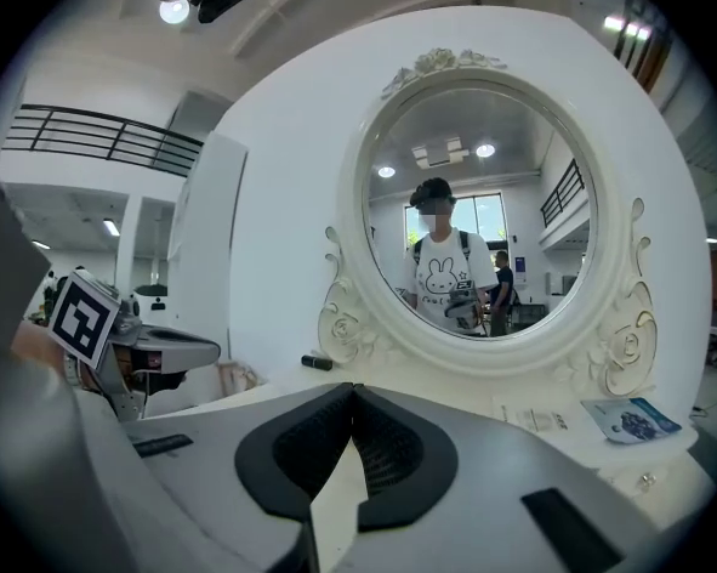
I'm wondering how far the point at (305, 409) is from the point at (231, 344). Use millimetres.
980 millimetres or so.
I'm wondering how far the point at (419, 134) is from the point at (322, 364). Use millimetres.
565 millimetres or so.
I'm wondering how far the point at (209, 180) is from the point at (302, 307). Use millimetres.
886 millimetres or so.
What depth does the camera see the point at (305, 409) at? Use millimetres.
Estimated at 74 millimetres.
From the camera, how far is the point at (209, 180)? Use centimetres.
Somewhere near 69.9 centimetres.
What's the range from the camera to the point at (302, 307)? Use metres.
I'd estimate 0.474 metres.
